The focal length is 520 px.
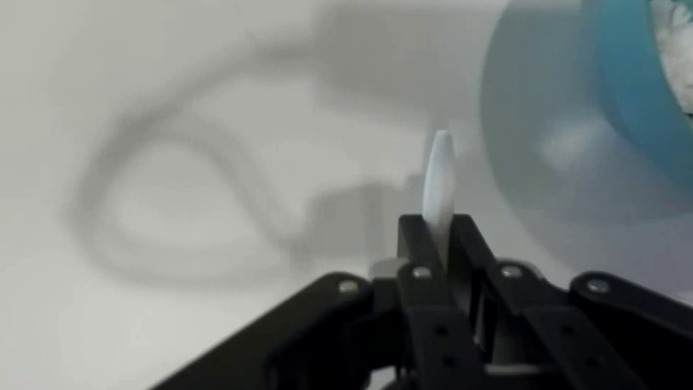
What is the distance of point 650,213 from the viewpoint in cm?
25.3

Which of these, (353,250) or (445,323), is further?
(353,250)

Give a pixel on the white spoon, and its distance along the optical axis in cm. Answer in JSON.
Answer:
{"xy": [439, 174], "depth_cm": 16.8}

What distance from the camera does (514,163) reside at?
0.246 m

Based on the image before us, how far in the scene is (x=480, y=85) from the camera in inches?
9.67

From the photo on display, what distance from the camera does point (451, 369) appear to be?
0.088 m

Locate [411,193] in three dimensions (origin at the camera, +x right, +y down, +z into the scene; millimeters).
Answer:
(30, -1, 241)

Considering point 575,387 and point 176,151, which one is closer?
point 575,387

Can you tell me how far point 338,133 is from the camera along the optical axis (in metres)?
0.238

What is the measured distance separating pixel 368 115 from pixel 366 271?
71 mm

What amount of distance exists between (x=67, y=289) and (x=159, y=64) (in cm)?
10.6

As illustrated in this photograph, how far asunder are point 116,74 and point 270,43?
6.9cm

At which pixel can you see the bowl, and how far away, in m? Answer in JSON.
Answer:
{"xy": [636, 71], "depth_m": 0.208}

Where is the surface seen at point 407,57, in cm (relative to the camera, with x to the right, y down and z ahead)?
(2.8, -6.4, 24.2)

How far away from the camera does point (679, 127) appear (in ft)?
0.641

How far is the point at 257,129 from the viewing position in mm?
234

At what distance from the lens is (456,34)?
245mm

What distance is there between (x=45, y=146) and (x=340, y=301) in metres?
0.176
